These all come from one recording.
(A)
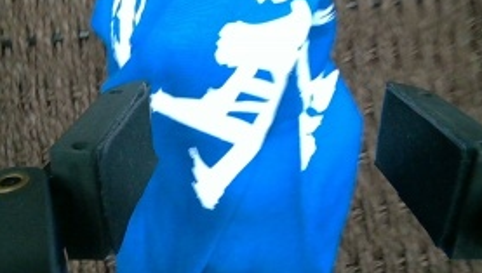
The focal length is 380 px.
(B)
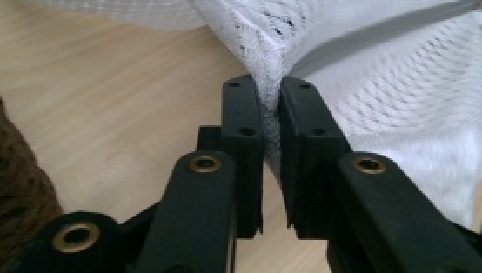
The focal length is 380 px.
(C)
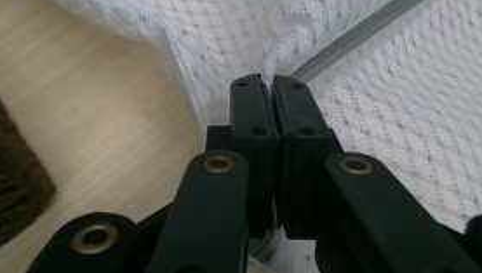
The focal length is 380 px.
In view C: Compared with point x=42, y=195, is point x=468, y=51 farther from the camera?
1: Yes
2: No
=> 1: Yes
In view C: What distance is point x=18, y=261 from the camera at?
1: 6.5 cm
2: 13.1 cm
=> 2: 13.1 cm
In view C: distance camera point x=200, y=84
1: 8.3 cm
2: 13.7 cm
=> 2: 13.7 cm
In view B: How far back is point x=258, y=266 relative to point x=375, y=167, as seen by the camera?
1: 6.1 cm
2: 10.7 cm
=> 2: 10.7 cm
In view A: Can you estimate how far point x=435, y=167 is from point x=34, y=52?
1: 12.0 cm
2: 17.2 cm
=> 2: 17.2 cm
